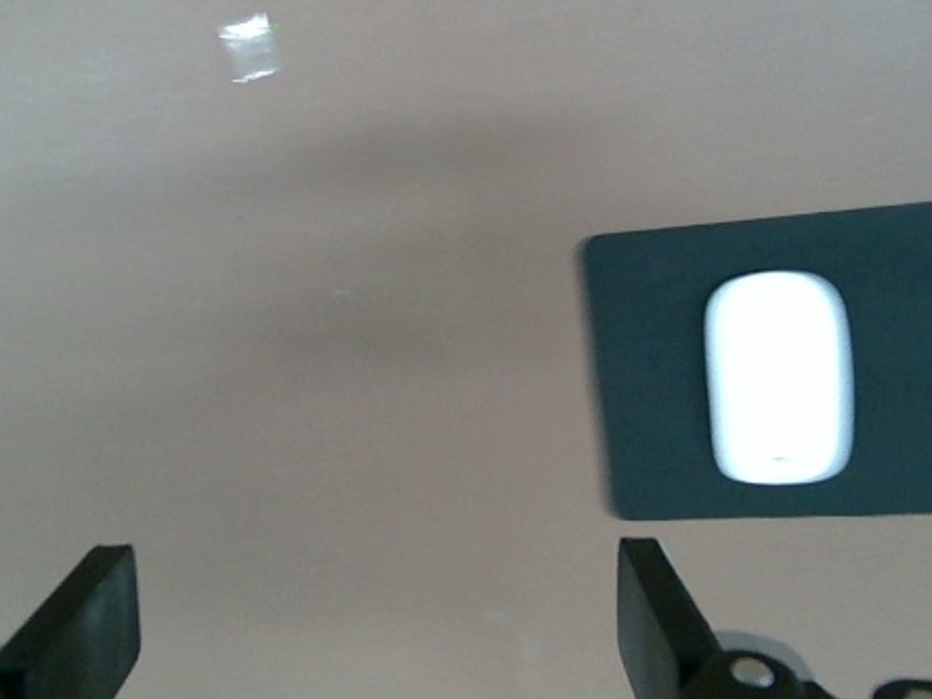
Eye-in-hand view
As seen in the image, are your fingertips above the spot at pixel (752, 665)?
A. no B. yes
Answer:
B
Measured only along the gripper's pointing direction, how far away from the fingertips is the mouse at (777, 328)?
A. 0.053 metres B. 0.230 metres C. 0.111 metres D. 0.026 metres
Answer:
B
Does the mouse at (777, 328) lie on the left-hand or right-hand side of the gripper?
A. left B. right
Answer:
B
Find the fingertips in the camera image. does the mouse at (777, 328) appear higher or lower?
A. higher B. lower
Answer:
A
